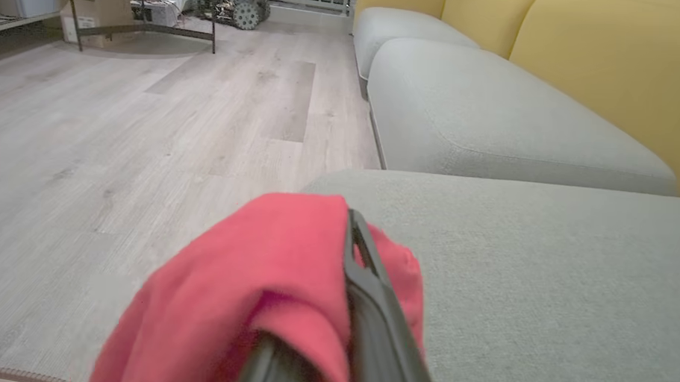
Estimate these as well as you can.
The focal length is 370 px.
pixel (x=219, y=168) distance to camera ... 1.22 metres.
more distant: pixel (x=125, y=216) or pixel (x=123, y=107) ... Pixel (x=123, y=107).
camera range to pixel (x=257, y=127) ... 1.51 metres.
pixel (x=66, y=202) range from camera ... 0.97 metres.
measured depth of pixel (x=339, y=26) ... 3.69 metres.
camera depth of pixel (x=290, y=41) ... 2.93 metres.
